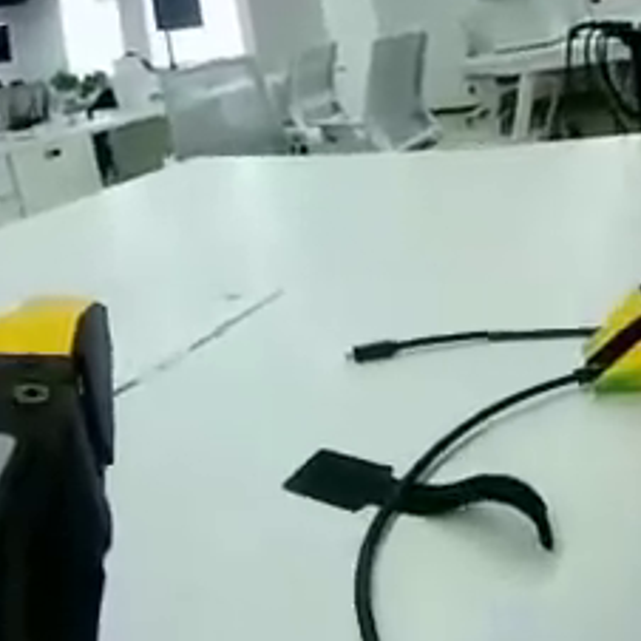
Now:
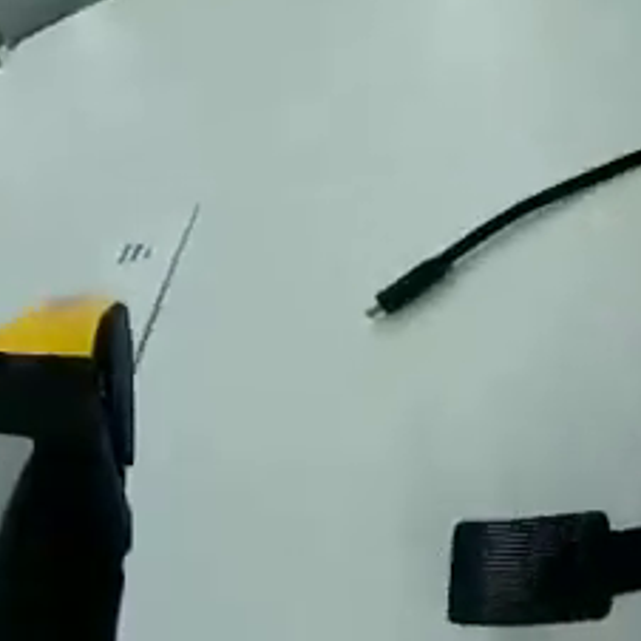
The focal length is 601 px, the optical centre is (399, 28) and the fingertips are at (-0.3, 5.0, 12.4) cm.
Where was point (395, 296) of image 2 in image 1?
[363, 353]
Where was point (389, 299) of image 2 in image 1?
[360, 354]
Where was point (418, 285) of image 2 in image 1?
[378, 352]
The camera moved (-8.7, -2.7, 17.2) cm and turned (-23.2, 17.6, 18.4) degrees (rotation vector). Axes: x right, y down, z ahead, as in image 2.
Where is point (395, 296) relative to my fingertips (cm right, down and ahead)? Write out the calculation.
In image 1: (363, 353)
Lens distortion: too large to triangulate
Depth ≈ 20.7 cm
Right of the camera ≈ -0.2 cm
Down from the camera ≈ 9.9 cm
From the fingertips = (right, down, depth) - fingertips = (-0.2, 9.9, 20.7) - (-0.3, 5.0, 12.4) = (0.1, 4.9, 8.3) cm
Between the fingers? no
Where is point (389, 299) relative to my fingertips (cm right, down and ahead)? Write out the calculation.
In image 1: (360, 354)
Lens distortion: too large to triangulate
Depth ≈ 20.6 cm
Right of the camera ≈ -0.4 cm
Down from the camera ≈ 10.0 cm
From the fingertips = (right, down, depth) - fingertips = (-0.4, 10.0, 20.6) - (-0.3, 5.0, 12.4) = (-0.1, 5.0, 8.2) cm
Between the fingers? no
